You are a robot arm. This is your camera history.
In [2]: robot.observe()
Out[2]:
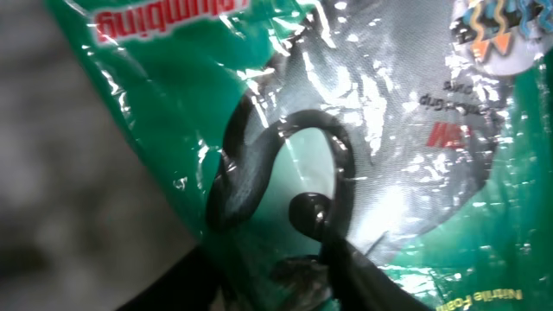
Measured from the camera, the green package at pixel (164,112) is 3 inches away.
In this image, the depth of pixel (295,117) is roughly 3 inches.
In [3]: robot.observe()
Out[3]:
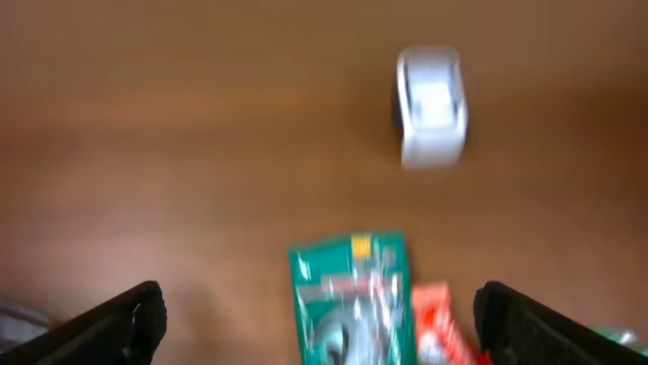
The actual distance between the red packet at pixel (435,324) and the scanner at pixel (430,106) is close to 11 inches.
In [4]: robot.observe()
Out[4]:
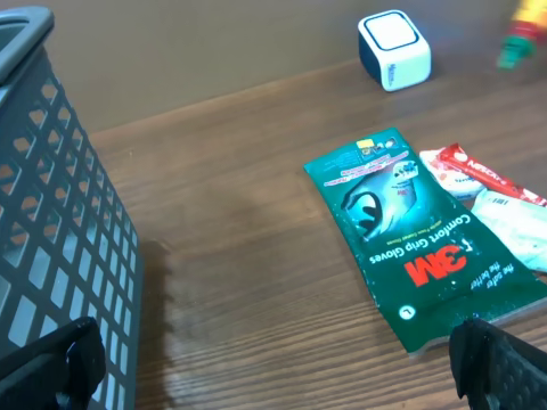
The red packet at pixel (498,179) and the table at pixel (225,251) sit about 13 inches from each other.
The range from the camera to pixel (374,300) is 14 inches.
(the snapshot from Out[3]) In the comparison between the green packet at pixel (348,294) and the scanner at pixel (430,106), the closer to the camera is the green packet.
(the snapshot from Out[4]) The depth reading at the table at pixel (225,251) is 18 inches.
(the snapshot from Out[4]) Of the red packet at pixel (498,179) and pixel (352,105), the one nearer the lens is the red packet at pixel (498,179).
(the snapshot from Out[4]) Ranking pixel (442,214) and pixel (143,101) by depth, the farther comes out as pixel (143,101).
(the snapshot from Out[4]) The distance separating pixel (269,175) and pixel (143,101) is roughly 13 inches.
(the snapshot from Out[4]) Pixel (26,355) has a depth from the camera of 3 inches.
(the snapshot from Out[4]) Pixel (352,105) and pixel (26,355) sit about 24 inches from each other.
